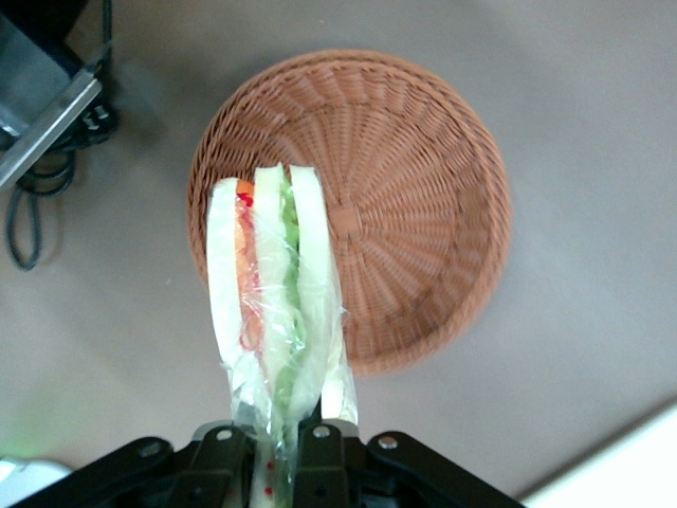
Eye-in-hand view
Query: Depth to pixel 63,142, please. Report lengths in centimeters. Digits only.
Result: 42.3
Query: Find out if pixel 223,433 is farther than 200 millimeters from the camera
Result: no
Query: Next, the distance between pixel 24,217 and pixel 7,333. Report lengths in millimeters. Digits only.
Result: 163
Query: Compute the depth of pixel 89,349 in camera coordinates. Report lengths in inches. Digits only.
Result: 20.2
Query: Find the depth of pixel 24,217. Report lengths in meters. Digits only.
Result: 0.478
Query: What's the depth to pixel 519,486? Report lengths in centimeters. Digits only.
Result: 46.7
